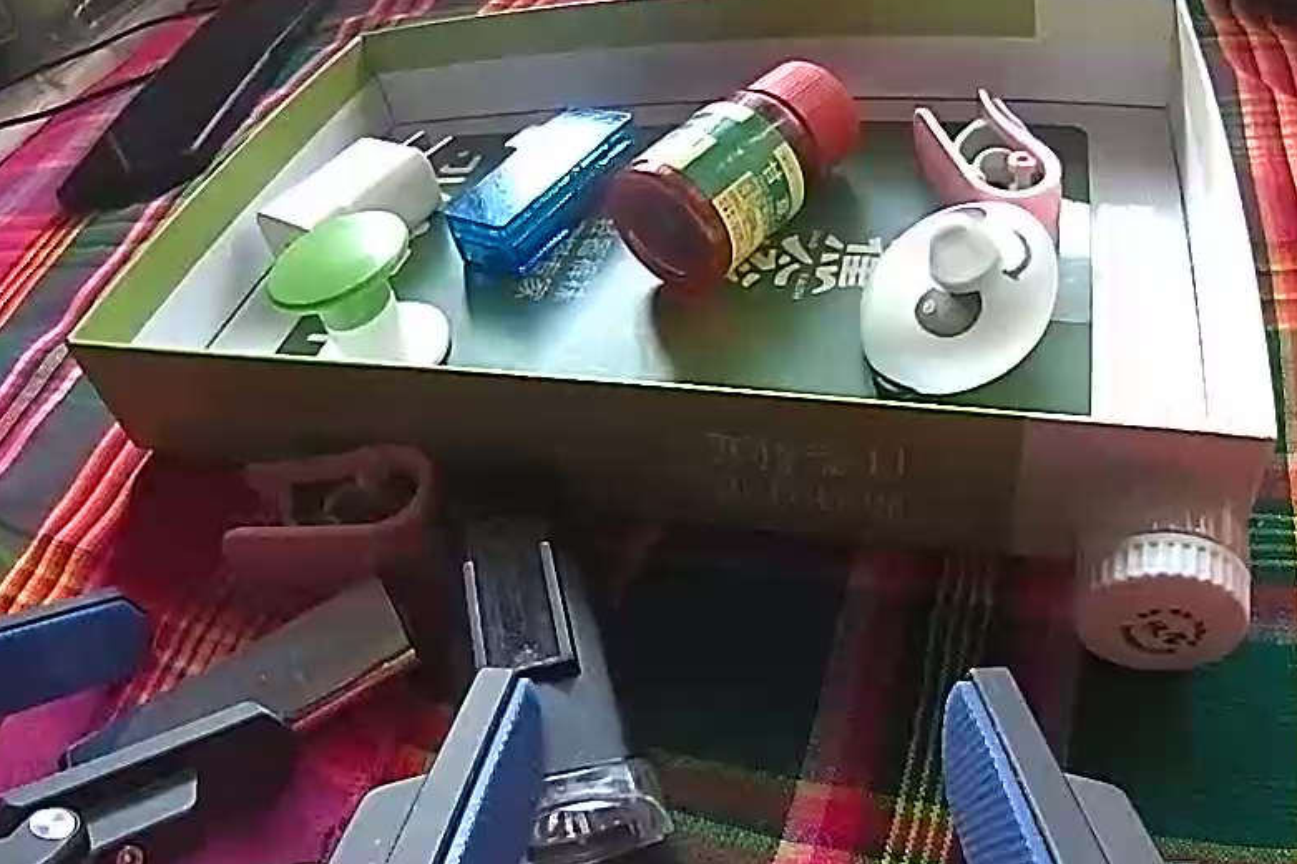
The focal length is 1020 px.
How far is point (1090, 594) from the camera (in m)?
0.139
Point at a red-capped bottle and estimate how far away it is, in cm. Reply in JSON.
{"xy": [731, 170], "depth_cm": 20.7}
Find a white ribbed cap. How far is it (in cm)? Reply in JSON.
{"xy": [1163, 594], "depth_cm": 13.3}
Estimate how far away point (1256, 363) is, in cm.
14.1
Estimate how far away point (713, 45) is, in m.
0.266
